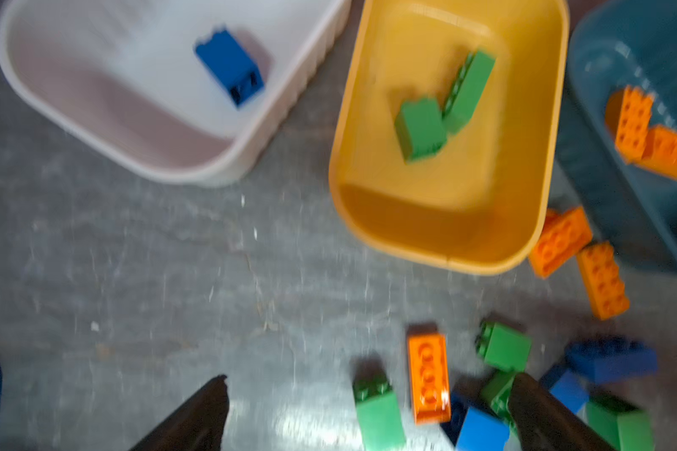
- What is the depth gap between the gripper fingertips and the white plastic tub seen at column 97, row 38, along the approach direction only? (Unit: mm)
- ~204 mm.
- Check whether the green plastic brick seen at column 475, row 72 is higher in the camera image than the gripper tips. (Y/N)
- Y.
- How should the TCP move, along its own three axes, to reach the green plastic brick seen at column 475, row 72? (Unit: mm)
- 97 mm to the right, 89 mm up, 219 mm forward.
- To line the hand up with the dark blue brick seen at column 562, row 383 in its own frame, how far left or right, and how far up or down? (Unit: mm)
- 176 mm to the right, 145 mm down.
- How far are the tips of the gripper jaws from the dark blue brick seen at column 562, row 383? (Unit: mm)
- ~252 mm.
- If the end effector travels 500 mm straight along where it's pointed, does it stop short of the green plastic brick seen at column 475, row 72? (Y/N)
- N.
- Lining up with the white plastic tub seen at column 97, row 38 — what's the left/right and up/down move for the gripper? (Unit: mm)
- 211 mm to the left, 112 mm up.
